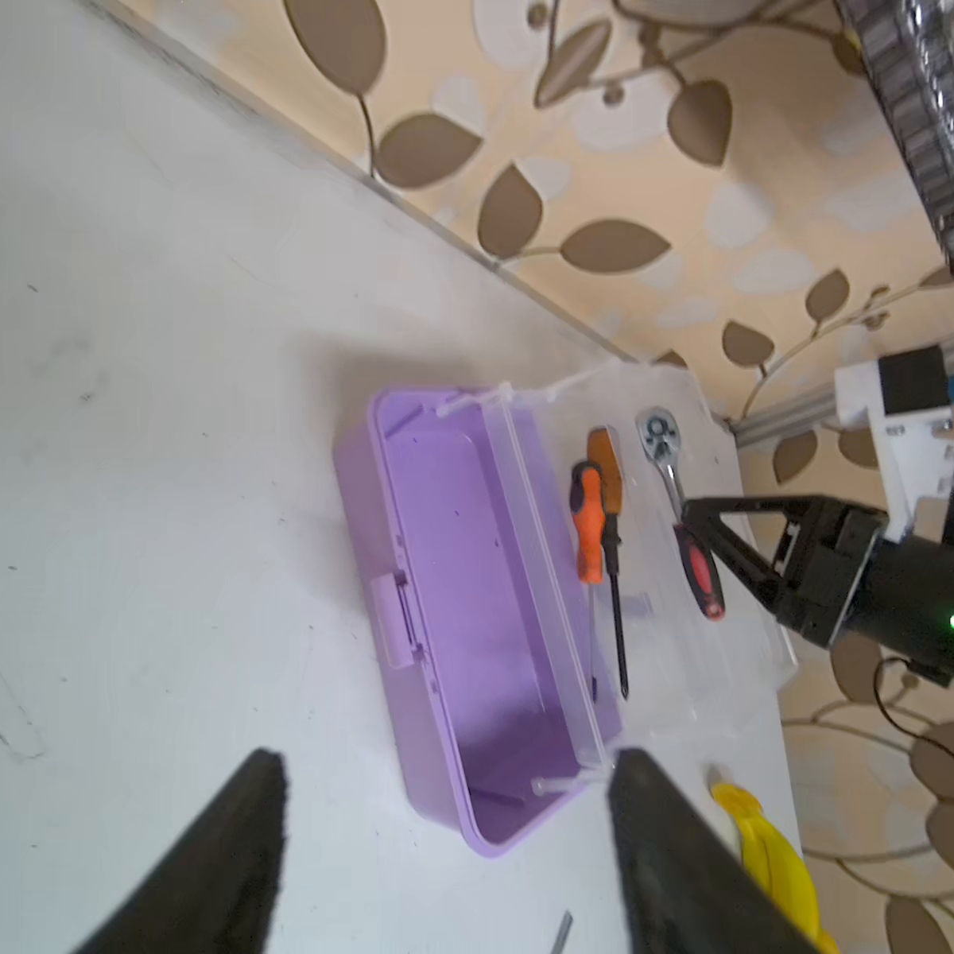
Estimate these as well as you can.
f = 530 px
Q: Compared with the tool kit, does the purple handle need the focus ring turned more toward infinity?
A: No
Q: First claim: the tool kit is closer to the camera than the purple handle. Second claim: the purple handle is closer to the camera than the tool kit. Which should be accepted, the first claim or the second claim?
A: The second claim
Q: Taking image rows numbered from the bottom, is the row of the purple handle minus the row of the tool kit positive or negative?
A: Negative
